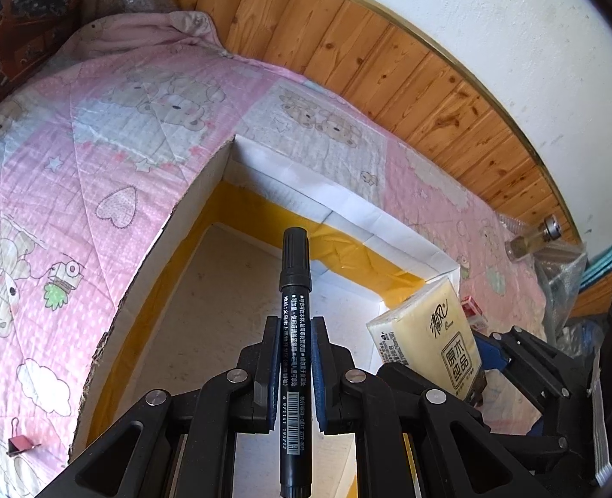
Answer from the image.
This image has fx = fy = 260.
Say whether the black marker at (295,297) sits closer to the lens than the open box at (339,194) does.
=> yes
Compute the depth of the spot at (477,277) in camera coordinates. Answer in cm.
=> 44.8 cm
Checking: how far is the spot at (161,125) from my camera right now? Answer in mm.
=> 285 mm
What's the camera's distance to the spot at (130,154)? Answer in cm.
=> 25.0 cm
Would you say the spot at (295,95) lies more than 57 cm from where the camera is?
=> no
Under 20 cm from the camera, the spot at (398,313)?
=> yes
